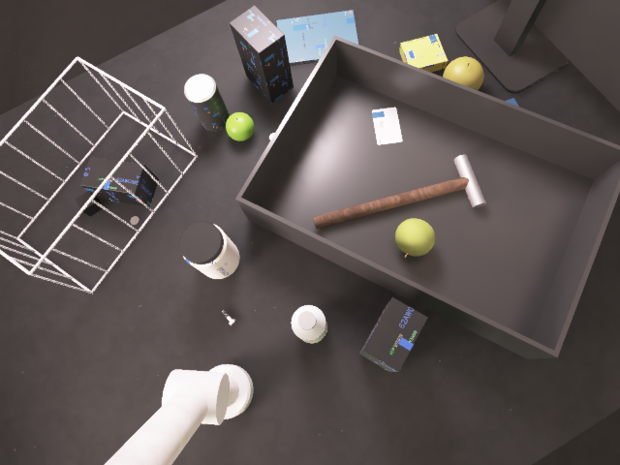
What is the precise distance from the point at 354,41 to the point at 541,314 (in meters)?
0.711

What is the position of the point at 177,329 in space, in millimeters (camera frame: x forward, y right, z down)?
(883, -260, 192)

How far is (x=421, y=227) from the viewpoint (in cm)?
83.1

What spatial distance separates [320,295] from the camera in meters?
0.883

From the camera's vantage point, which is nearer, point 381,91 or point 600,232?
point 600,232

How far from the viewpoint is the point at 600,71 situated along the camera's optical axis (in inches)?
33.17

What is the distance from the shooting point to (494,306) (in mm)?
851

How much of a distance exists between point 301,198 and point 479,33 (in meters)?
0.560

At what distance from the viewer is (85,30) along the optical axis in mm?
2308

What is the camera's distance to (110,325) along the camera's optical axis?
0.895 metres

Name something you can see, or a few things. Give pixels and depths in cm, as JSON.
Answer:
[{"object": "hammer", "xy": [412, 197], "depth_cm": 90.0}, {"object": "block", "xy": [92, 206], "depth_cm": 94.4}, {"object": "card", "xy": [387, 126], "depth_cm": 97.7}, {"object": "box", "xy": [124, 175], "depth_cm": 90.3}]

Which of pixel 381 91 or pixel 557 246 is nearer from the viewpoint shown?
pixel 557 246

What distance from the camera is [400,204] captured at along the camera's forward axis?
905 mm

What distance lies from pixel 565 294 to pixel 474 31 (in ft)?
2.039

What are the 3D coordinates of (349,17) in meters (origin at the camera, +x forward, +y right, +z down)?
(1.060, 0.093, -0.507)

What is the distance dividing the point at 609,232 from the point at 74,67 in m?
2.383

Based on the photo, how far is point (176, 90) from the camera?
1.046 metres
